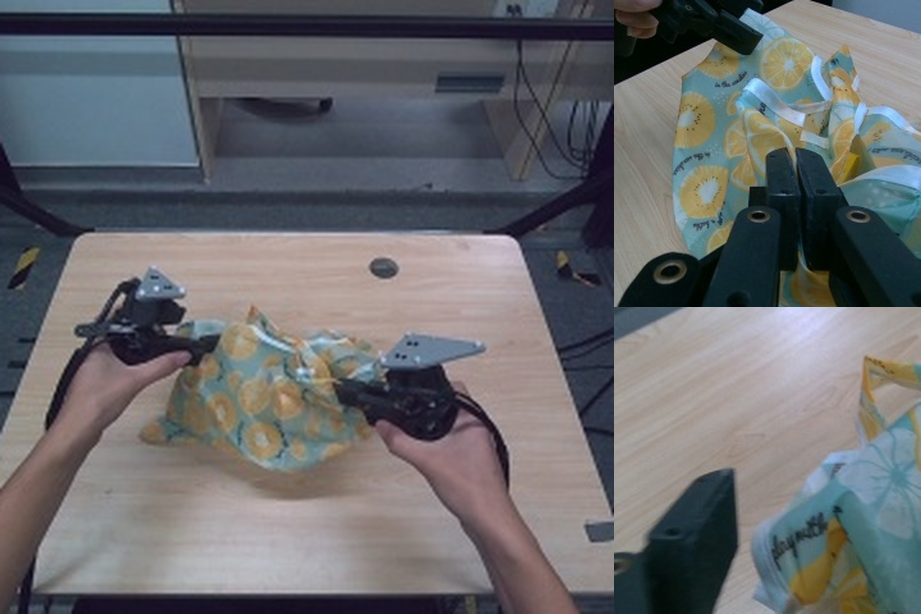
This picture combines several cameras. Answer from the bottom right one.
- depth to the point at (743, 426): 29.1 cm
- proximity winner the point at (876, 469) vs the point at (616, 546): The point at (876, 469)
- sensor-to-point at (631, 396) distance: 32.8 cm
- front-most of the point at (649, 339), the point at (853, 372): The point at (853, 372)
